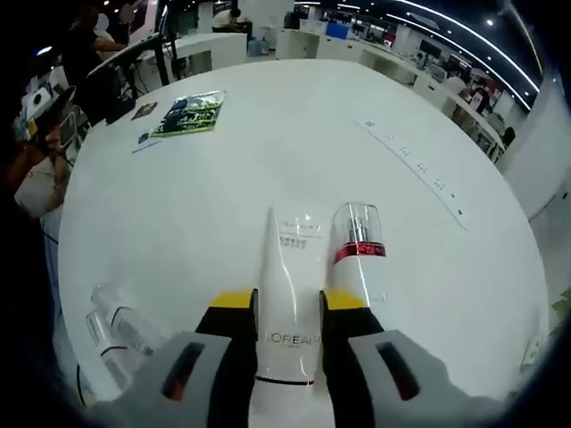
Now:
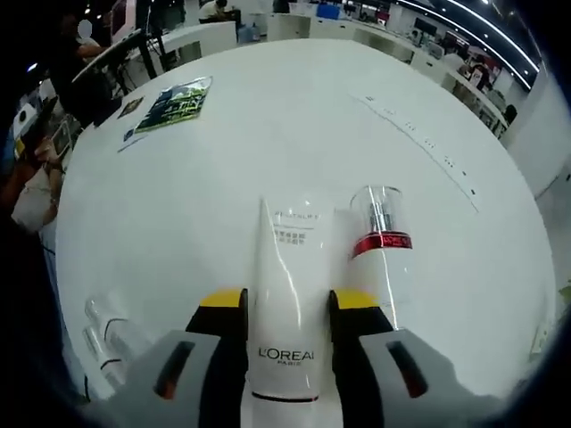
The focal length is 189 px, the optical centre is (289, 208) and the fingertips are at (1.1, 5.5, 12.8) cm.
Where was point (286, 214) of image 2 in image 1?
[291, 223]
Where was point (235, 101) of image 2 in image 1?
[247, 118]
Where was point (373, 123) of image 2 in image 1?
[370, 147]
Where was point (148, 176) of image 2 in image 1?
[163, 179]
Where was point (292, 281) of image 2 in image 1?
[289, 281]
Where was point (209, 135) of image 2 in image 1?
[219, 147]
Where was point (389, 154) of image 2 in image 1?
[380, 176]
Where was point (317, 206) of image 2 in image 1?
[314, 218]
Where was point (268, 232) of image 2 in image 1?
[275, 237]
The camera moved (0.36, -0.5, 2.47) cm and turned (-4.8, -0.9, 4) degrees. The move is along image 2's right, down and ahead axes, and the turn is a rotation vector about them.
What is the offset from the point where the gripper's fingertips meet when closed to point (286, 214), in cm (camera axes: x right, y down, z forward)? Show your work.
In image 1: (291, 223)
Lens distortion: small
Without the rotation = (291, 223) rotated by (4.8, 0.9, -4) degrees = (294, 207)
Shift in x = 294 - 286 = 8 px, too small to triangulate
Depth: about 15.2 cm
Right of the camera = (x - centre x) * depth / focal length = (286 - 289) * 15.2 / 189 = -0.2 cm
Down from the camera = (y - centre y) * depth / focal length = (214 - 208) * 15.2 / 189 = 0.5 cm
From the fingertips = (right, down, depth) - fingertips = (-0.2, 0.5, 15.2) - (1.1, 5.5, 12.8) = (-1.3, -5.0, 2.4) cm
Between the fingers? no
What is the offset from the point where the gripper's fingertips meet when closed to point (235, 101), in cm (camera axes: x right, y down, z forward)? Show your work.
In image 1: (247, 118)
Lens distortion: too large to triangulate
Depth: about 23.7 cm
Right of the camera: about -7.8 cm
Down from the camera: about -15.7 cm
From the fingertips = (right, down, depth) - fingertips = (-7.8, -15.7, 23.7) - (1.1, 5.5, 12.8) = (-8.9, -21.2, 10.9) cm
Between the fingers? no
